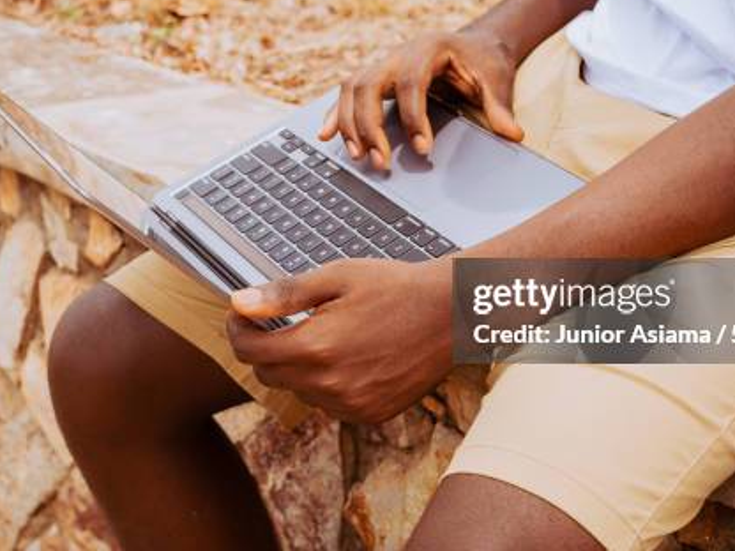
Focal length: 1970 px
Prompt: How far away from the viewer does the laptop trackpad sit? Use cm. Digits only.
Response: 150

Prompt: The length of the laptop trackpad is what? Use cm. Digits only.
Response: 15

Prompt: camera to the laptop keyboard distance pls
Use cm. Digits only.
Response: 149

